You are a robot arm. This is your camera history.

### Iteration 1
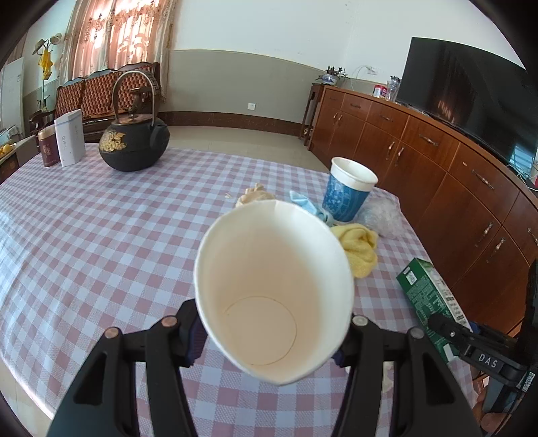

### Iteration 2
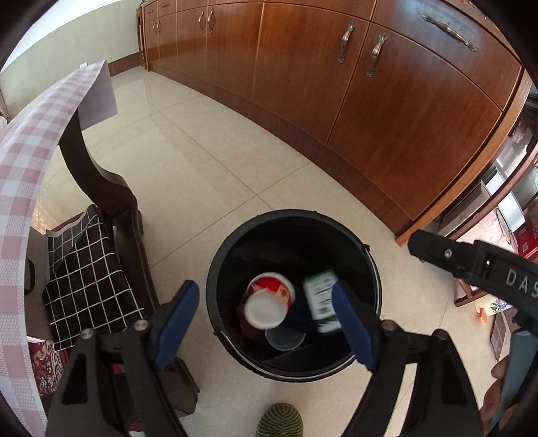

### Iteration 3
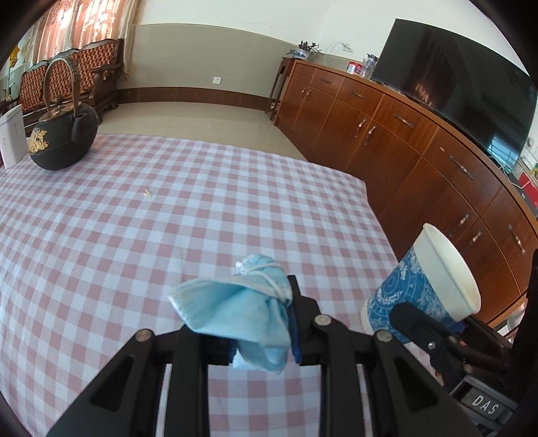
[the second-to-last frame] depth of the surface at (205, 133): 77.6cm
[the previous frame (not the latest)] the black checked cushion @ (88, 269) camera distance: 32.1cm
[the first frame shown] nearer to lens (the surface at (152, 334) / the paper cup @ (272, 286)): the surface at (152, 334)
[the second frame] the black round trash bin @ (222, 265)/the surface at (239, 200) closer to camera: the black round trash bin @ (222, 265)
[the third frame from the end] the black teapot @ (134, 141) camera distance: 27.4cm
